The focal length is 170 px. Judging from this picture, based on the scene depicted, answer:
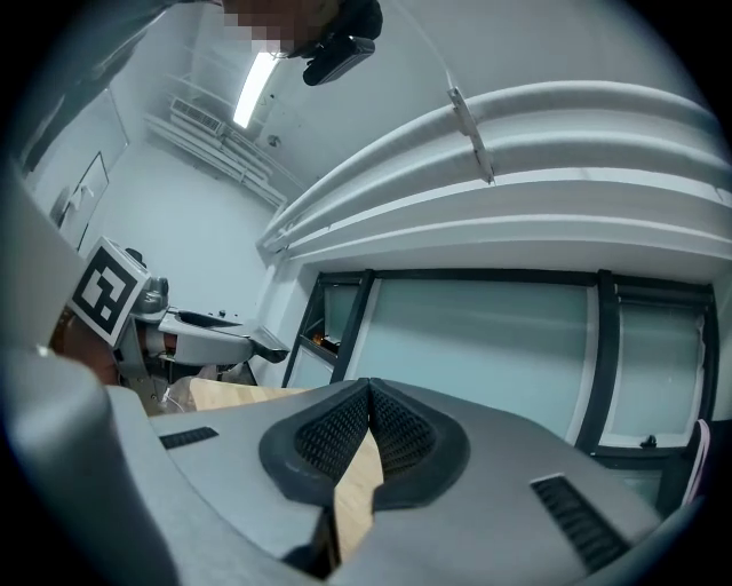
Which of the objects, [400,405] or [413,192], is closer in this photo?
[400,405]

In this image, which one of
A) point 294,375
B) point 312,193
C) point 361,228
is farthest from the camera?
point 294,375

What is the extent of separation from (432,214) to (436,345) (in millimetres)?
815

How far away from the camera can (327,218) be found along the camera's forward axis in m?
1.295

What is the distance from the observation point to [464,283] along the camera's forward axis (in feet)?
3.478

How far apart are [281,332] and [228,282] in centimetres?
134.1

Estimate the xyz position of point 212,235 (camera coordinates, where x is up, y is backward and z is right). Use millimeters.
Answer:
(908, -1993, -2370)

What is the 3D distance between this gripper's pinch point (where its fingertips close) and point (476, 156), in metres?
0.862

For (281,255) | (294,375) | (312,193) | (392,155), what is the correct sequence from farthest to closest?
1. (281,255)
2. (294,375)
3. (312,193)
4. (392,155)

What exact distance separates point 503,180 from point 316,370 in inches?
84.35

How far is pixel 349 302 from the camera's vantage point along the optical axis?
6.107ft

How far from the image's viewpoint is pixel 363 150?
0.698 meters

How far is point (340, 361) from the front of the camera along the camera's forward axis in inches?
55.80

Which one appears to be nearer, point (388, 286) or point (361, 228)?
point (361, 228)

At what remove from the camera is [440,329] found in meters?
1.071

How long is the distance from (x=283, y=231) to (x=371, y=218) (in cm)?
141.7

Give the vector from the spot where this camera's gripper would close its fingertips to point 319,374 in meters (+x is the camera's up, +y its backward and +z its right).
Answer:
(-0.788, -1.580, -0.512)

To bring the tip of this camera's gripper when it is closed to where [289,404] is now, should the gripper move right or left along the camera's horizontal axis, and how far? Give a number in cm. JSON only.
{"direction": "left", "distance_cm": 3.1}

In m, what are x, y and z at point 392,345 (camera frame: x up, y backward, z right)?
(-0.379, -1.268, 0.181)

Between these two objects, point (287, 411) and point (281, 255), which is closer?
point (287, 411)

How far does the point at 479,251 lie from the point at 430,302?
0.501 metres

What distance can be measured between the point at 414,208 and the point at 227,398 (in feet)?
4.627

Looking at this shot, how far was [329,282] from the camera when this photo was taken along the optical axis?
2.009m

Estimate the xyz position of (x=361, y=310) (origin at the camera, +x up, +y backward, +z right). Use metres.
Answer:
(-0.139, -1.524, -0.062)

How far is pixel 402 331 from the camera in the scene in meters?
1.257

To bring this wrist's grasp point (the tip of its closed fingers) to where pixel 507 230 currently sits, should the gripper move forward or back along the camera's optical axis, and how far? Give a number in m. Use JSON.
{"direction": "forward", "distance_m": 0.543}

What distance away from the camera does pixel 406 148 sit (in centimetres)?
59.0
